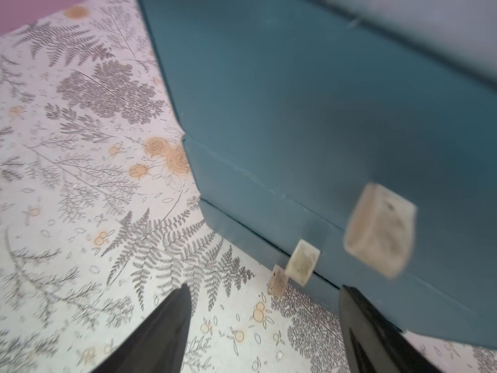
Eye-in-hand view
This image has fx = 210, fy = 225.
The distance separating the grey floral-print table cover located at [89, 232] from the fingertips is 23.0 cm.
